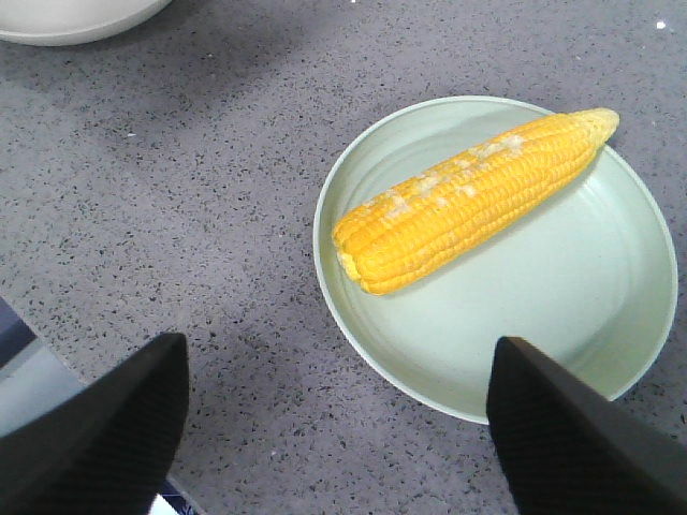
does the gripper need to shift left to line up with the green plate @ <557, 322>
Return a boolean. False
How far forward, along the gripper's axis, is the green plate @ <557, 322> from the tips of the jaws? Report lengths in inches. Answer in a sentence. Looking down the gripper's axis, the fingertips are behind the green plate @ <557, 322> by 5.9 in.
